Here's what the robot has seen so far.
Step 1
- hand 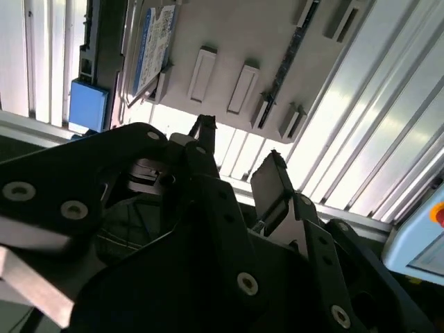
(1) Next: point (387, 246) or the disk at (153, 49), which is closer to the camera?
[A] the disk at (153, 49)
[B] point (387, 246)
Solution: A
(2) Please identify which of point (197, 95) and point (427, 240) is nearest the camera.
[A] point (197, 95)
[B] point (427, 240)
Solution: A
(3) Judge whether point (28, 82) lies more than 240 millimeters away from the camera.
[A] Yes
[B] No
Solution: A
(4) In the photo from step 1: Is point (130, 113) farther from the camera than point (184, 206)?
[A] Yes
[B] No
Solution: A
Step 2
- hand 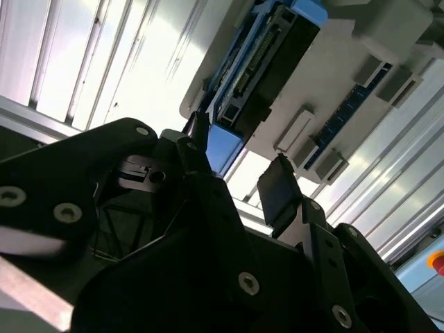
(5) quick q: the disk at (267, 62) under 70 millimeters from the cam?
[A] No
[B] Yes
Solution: A
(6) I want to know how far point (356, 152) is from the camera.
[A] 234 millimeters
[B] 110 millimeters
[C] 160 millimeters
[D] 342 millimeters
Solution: D
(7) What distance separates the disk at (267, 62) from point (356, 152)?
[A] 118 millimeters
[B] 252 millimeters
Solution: B
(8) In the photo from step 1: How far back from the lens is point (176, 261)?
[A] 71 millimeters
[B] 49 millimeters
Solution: A
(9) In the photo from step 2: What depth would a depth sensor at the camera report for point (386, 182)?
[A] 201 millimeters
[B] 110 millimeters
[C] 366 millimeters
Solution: C
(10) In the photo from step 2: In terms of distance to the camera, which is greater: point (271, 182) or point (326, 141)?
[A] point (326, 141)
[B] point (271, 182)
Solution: A
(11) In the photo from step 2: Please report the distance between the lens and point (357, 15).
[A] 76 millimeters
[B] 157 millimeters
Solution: B
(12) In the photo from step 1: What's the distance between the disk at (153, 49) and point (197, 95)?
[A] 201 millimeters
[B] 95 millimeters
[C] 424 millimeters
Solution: B
